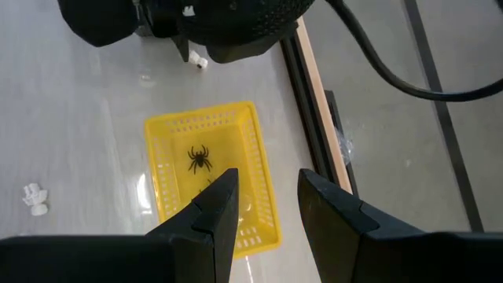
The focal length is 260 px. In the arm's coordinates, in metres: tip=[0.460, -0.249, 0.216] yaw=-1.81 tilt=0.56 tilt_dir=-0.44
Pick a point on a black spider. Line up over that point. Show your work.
Black spider: pixel (199, 159)
Going straight down, the gripper lands at: (237, 187)
Offset right in the image ≈ -0.046 m
Offset up in the image ≈ 0.032 m
Image right, in the arm's axes = (cos(yaw), sin(yaw)) = (cos(-1.81), sin(-1.81)) = (-0.237, -0.972)
Image up, in the arm's axes = (-sin(yaw), cos(yaw)) = (0.972, -0.237)
Move = offset right × image right + offset up × image up = -0.046 × (-0.237, -0.972) + 0.032 × (0.972, -0.237) = (0.042, 0.037) m
Goal = tip + move = (0.460, -0.249) + (0.042, 0.037) = (0.502, -0.212) m
Distance to move = √(0.042² + 0.037²) = 0.056 m
Lined up to begin with (within 0.02 m)? 0.056 ≥ 0.02, so no
